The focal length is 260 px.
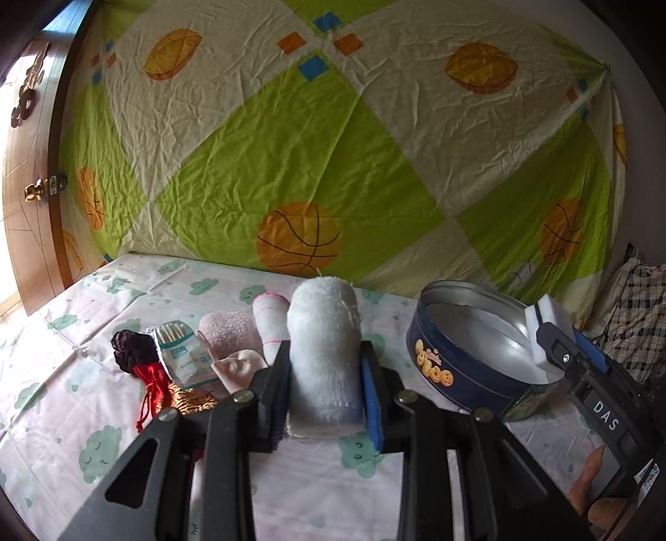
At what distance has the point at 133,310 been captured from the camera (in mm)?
313

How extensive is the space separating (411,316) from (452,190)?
22.3 centimetres

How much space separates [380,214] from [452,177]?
0.137m

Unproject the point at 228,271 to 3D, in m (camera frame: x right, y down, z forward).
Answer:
(-0.189, -0.025, 0.469)

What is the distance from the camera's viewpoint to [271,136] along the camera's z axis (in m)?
0.341

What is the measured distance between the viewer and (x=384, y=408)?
0.237ft

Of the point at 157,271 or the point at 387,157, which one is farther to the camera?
the point at 157,271

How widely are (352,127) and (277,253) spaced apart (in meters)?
0.247

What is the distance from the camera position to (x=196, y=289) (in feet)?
1.333

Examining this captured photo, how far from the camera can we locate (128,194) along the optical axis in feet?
1.307

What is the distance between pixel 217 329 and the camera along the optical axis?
267mm

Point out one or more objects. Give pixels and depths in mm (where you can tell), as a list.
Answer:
- white rolled cloth (269, 325): 272 mm
- cotton-swab packet (183, 354): 222 mm
- red pouch (163, 389): 185 mm
- open tin (458, 375): 240 mm
- wooden door (29, 208)
- pink cloth (227, 337): 261 mm

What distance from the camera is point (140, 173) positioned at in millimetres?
375

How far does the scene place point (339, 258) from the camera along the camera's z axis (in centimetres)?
44.5

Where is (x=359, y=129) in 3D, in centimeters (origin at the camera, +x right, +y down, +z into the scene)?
(5.0, -23.1, 32.6)

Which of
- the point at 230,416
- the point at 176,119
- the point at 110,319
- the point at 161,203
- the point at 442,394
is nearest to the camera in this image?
the point at 230,416

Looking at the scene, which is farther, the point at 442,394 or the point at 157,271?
the point at 157,271

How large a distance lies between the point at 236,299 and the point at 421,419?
37.5cm
